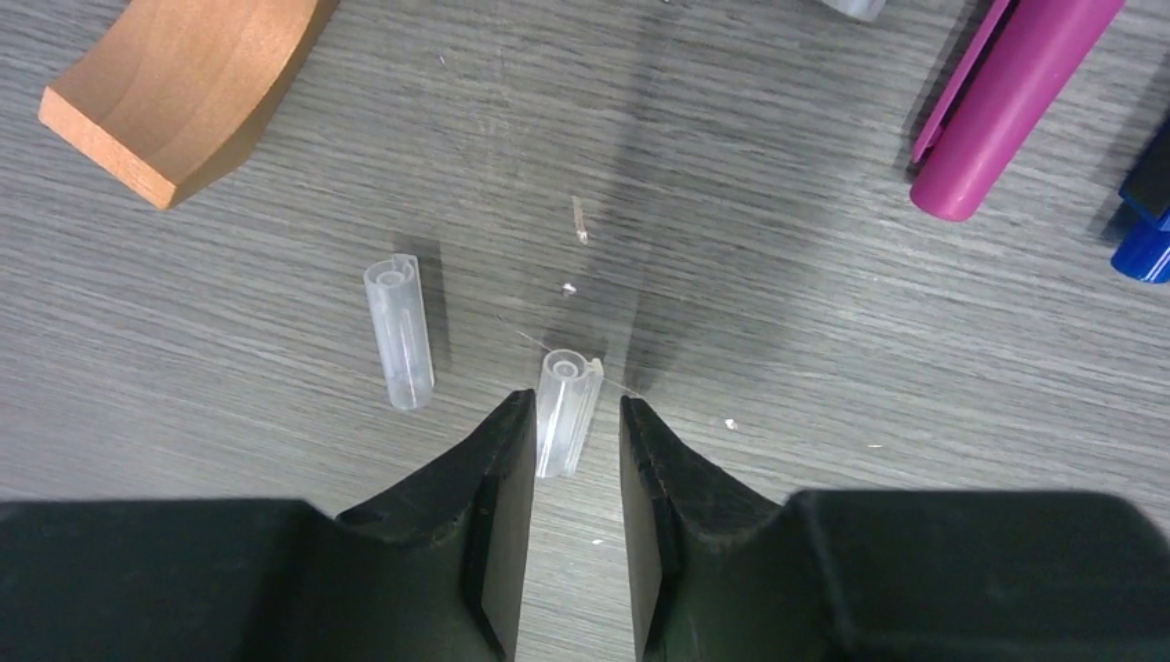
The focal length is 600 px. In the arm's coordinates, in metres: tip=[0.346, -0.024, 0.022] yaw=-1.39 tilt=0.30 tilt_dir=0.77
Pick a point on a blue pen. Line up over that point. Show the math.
Blue pen: at (1143, 251)
Where the gripper would land: (576, 401)
Error right in the picture: about 0.099 m
Error up in the picture: about 0.054 m
Picture right, in the arm's axes = (cos(yaw), sin(yaw)) = (cos(-1.39), sin(-1.39)) = (0.180, -0.984)
Picture up, in the arm's axes = (-sin(yaw), cos(yaw)) = (0.984, 0.180)
Move = error right * picture right + error up * picture up = 0.099 * (0.180, -0.984) + 0.054 * (0.984, 0.180) = (0.071, -0.088) m
Goal = tip + move = (0.346, -0.024) + (0.071, -0.088) = (0.417, -0.112) m
Length of the move = sqrt(0.071^2 + (-0.088)^2) = 0.113 m
Already lined up (within 0.02 m)? 0.113 >= 0.02, so no
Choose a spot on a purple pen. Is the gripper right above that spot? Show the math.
Purple pen: at (973, 134)
Where the gripper would land: (576, 401)
Error right in the picture: about 0.066 m
Error up in the picture: about 0.072 m
Picture right, in the arm's axes = (cos(yaw), sin(yaw)) = (cos(-1.39), sin(-1.39)) = (0.180, -0.984)
Picture up, in the arm's axes = (-sin(yaw), cos(yaw)) = (0.984, 0.180)
Move = error right * picture right + error up * picture up = 0.066 * (0.180, -0.984) + 0.072 * (0.984, 0.180) = (0.083, -0.052) m
Goal = tip + move = (0.346, -0.024) + (0.083, -0.052) = (0.429, -0.076) m
Length of the move = sqrt(0.083^2 + (-0.052)^2) = 0.098 m
Lined up (within 0.02 m)? 0.098 >= 0.02, so no
